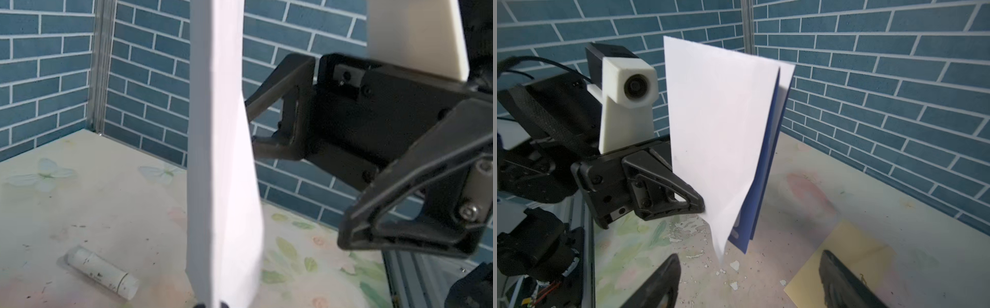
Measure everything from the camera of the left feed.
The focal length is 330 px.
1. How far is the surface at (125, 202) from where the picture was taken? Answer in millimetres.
approx. 578 mm
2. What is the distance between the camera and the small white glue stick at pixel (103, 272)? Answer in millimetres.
approx. 414 mm
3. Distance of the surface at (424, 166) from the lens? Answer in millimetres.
approx. 133 mm
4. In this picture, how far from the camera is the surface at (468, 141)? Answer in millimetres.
approx. 136 mm
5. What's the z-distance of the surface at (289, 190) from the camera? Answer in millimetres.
approx. 770 mm
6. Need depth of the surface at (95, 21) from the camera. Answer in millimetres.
approx. 716 mm
